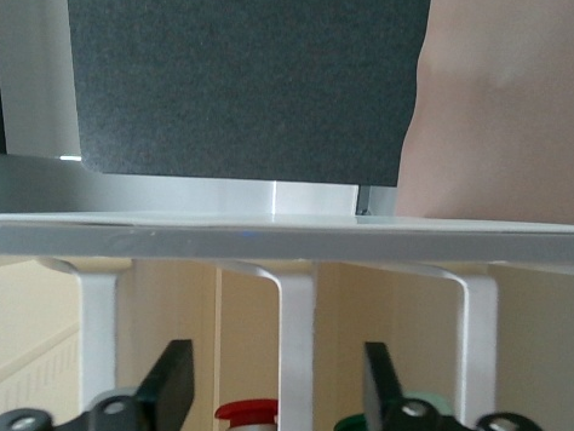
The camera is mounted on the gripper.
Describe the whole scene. A pale horizontal ledge crosses the middle of the view, with a dark grey panel and a pinkish-tan surface above it. Below the ledge are three pale curved brackets against a cream and tan background. Black gripper parts reach in from the bottom edge, near a red round-topped object and a partly visible green one.
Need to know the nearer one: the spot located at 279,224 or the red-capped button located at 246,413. spot located at 279,224
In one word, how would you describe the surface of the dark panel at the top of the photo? Speckled
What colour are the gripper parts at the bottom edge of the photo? The gripper parts are black.
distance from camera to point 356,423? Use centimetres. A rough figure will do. 28
